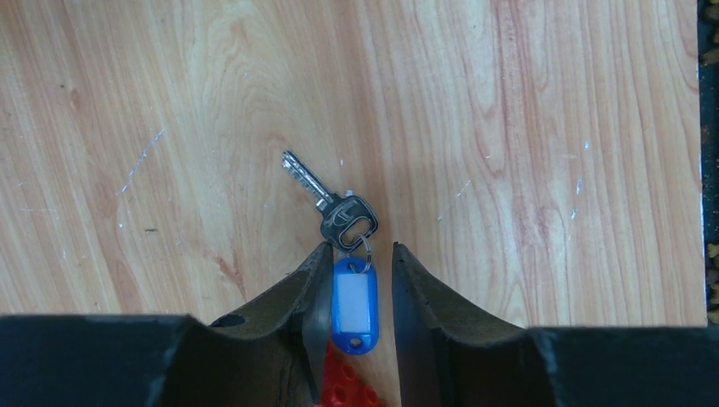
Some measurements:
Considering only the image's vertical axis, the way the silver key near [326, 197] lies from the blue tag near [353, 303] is up.
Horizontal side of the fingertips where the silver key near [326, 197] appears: left
